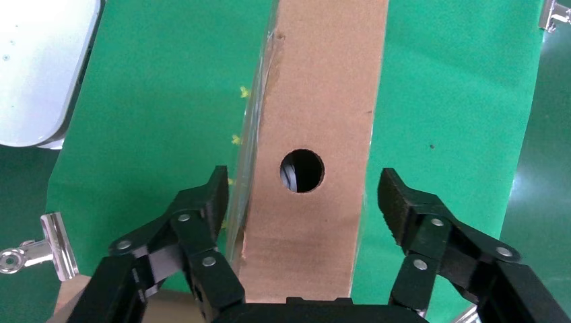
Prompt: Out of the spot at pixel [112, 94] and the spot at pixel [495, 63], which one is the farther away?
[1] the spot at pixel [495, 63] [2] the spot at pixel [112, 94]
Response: 1

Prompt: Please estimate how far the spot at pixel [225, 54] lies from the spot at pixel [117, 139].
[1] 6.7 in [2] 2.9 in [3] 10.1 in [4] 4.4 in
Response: 1

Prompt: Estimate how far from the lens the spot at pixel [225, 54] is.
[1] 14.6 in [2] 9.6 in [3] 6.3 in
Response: 1

